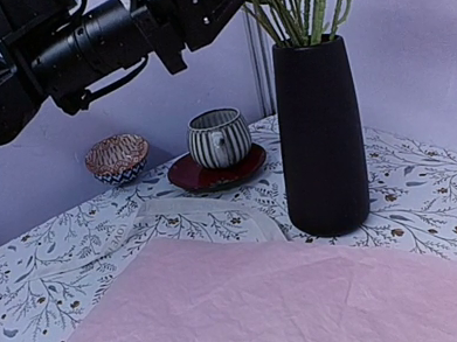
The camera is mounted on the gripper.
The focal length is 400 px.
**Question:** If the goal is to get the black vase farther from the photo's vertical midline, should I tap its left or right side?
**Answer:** left

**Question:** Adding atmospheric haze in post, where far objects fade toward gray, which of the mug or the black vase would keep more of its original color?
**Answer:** the black vase

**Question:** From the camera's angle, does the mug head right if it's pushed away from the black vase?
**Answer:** no

